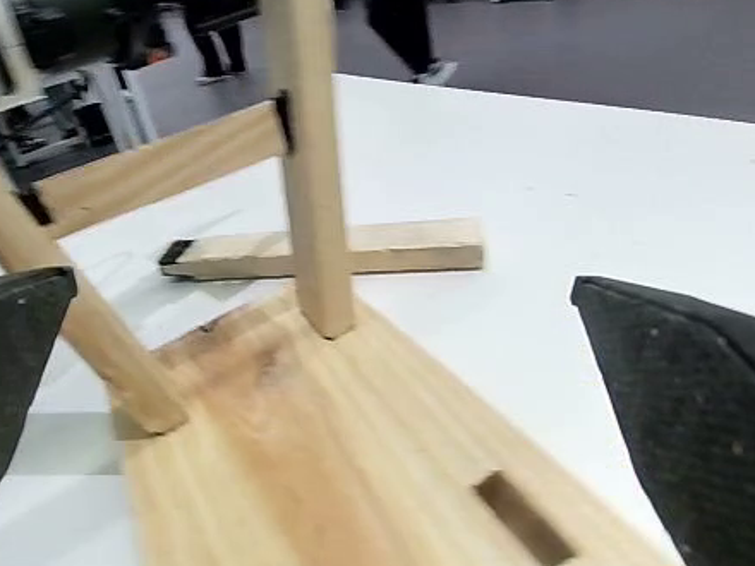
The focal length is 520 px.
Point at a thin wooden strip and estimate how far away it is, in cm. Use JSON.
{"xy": [122, 182], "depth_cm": 22.1}
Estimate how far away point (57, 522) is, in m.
0.228
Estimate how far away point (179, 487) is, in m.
0.216
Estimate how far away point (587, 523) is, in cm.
15.9
